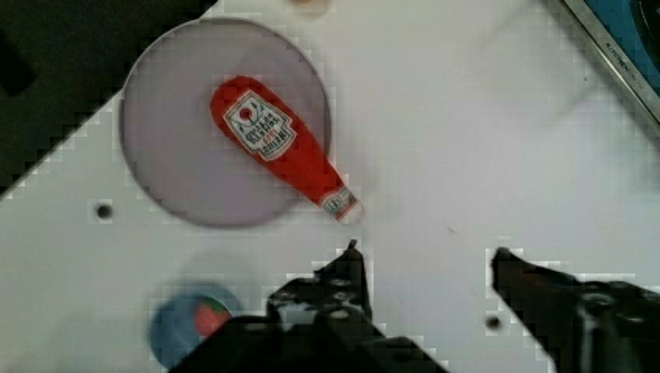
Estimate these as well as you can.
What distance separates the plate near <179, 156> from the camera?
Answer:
The plate near <179, 156> sits about 0.547 metres away.
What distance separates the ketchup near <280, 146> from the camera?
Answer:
The ketchup near <280, 146> sits about 0.518 metres away.
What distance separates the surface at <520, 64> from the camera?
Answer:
The surface at <520, 64> sits about 0.581 metres away.
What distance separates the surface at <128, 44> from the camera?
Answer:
The surface at <128, 44> sits about 1.274 metres away.
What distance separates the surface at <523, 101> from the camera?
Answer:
The surface at <523, 101> sits about 0.583 metres away.
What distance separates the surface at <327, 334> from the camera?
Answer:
The surface at <327, 334> sits about 0.102 metres away.
